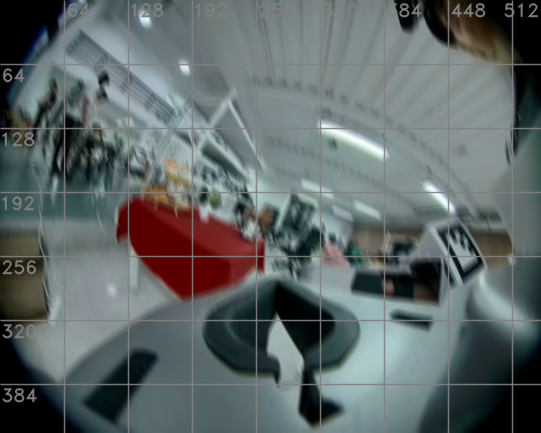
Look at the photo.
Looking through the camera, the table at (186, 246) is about 1.6 ft away.
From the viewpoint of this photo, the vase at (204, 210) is 2.8 ft away.
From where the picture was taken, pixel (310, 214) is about 14.9 ft away.
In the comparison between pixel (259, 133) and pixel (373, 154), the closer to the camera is pixel (373, 154).
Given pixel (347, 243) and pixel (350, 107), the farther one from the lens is pixel (347, 243).
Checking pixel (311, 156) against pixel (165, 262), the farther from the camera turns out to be pixel (311, 156).
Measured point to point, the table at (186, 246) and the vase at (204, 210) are 1.4 ft apart.
